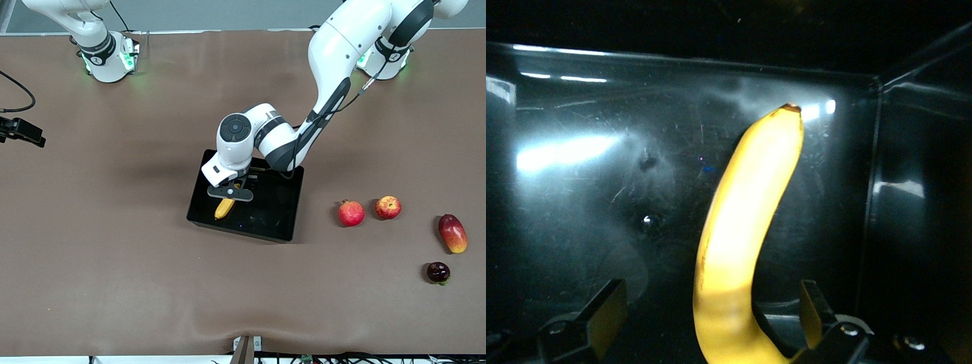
From the camera, how far is the banana at <744, 227> (cm)? A rough figure will do. 16 centimetres
What's the distance to the box floor at <578, 227> from the camera position (cm)? A rough figure will do. 20 centimetres
Does the spot at <807, 52> fall at a range of less than 30 centimetres from the camera? yes
Is the spot at <847, 244> farther from the camera than the spot at <847, 44>? yes
Tell me the distance between the camera and the spot at <673, 255>. In cm, please. A rough figure will do. 20 centimetres
Distance of the spot at <843, 153> from the lens (cm)? A rough figure will do. 20 centimetres
